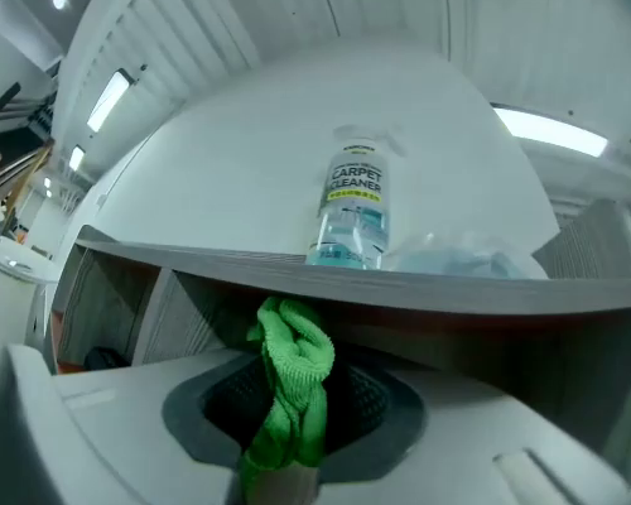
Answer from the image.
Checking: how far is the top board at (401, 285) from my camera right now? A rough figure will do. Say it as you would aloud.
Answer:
fifty-seven millimetres
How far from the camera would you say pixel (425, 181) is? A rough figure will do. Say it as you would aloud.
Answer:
two hundred eighteen millimetres
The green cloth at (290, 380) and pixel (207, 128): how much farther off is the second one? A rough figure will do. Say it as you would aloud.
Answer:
four hundred ninety-five millimetres
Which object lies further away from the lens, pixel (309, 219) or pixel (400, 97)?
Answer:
pixel (400, 97)
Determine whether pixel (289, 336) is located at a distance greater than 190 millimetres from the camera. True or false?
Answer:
false
